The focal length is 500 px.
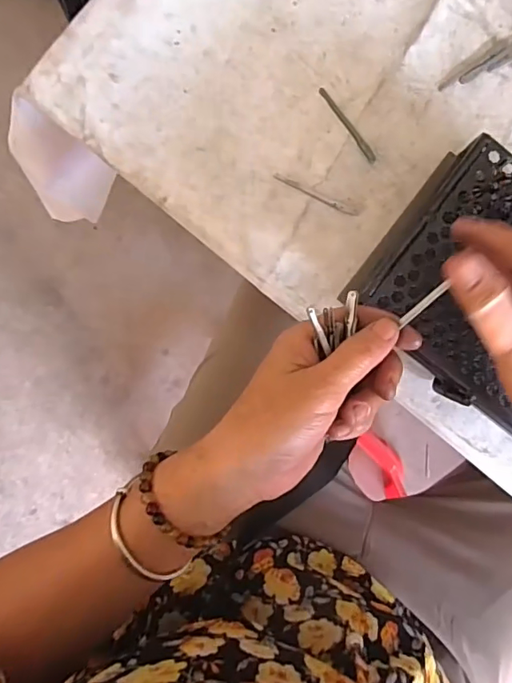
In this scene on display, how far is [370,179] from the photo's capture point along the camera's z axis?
36.5cm

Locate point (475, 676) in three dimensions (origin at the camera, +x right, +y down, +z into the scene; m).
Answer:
(0.191, 0.285, 0.422)

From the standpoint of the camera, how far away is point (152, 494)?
268 mm

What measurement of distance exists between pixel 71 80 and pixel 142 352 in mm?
664

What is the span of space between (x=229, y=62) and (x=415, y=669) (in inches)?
17.93

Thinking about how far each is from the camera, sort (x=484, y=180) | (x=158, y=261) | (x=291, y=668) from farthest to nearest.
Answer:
(x=158, y=261), (x=484, y=180), (x=291, y=668)

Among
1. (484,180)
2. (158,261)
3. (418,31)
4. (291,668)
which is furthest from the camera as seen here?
(158,261)

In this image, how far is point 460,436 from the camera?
383mm

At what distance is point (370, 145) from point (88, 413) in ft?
2.625

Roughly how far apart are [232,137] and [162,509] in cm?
25.8

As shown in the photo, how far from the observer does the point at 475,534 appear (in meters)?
0.471

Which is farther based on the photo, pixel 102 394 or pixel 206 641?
pixel 102 394

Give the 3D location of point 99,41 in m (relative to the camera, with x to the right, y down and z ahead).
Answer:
(-0.109, -0.215, 0.360)

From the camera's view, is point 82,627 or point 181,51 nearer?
point 82,627

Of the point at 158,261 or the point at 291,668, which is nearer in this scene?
the point at 291,668

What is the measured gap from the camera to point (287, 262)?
367 mm

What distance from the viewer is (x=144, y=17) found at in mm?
358

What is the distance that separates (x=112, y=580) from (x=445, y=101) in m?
0.396

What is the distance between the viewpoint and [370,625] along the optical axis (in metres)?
0.359

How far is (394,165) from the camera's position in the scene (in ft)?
1.197

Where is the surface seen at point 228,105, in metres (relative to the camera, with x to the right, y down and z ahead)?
(-0.018, -0.176, 0.365)

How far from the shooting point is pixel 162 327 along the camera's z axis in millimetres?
978

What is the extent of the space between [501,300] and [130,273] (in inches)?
33.07
